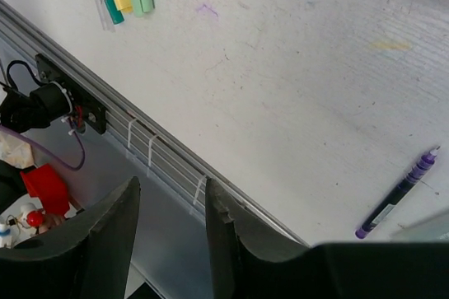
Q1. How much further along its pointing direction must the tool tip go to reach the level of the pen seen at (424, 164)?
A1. Approx. 2.3 inches.

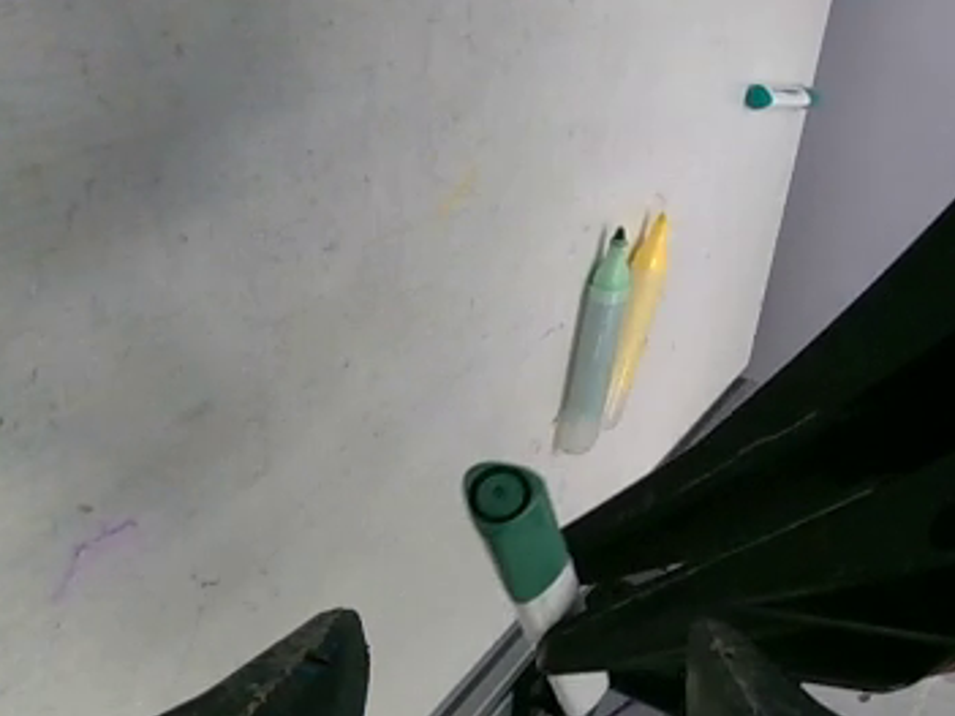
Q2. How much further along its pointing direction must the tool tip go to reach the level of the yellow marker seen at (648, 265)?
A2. Approx. 12.4 inches.

